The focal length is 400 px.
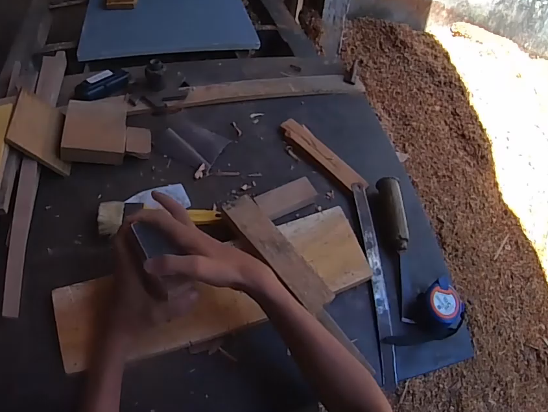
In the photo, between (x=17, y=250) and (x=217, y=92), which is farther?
(x=217, y=92)

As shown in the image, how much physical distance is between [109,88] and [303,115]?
354 mm

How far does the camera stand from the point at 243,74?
2.478ft

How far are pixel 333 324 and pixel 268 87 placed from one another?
1.485 ft

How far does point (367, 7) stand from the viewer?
1.676m

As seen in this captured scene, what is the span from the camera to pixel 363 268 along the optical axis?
1.744 feet

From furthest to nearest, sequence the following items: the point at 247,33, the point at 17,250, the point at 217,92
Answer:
the point at 247,33, the point at 217,92, the point at 17,250

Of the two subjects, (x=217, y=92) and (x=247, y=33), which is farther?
(x=247, y=33)

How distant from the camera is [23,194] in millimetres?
484

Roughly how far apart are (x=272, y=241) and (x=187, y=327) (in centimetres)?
14.9

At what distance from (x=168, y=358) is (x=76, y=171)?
1.068 feet

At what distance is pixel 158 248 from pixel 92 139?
0.848 feet

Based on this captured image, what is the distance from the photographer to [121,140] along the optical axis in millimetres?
564

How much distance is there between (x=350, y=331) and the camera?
1.646 feet

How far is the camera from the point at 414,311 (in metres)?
0.516

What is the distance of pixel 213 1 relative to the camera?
91.6 cm

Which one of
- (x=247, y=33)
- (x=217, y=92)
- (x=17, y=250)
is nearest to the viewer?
(x=17, y=250)

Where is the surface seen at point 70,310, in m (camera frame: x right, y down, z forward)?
(-0.239, 0.129, 0.423)

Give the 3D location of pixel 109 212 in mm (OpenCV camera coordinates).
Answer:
(-217, 8, 499)

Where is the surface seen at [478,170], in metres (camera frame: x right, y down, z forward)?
(0.944, -0.148, 1.626)

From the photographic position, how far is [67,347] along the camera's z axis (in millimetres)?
399

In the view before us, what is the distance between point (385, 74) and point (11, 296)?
5.561 ft
